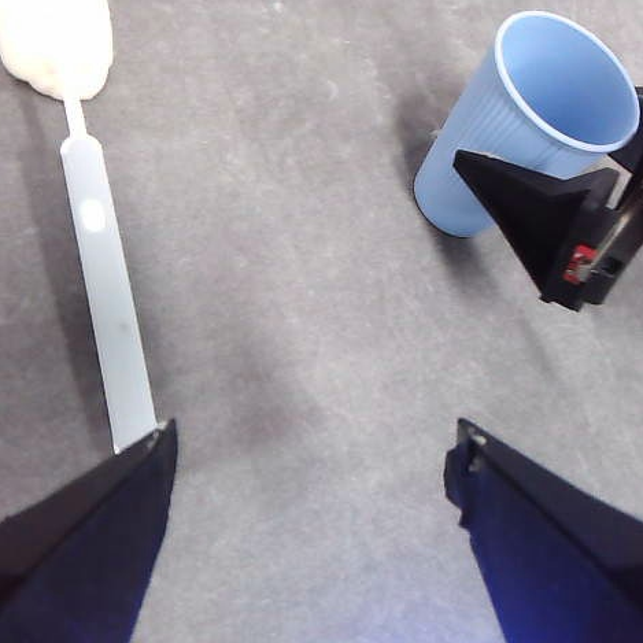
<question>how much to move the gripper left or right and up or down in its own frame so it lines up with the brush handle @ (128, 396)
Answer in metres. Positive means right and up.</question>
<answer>-0.08, -0.06</answer>
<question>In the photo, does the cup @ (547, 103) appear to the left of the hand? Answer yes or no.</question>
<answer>no</answer>
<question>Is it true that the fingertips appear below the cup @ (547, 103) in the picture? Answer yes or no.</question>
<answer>yes</answer>
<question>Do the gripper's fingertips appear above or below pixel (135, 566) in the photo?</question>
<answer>above</answer>
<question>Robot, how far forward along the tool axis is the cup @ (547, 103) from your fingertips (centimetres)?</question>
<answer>26</answer>
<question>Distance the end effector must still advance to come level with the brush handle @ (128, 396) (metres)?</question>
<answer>0.13</answer>
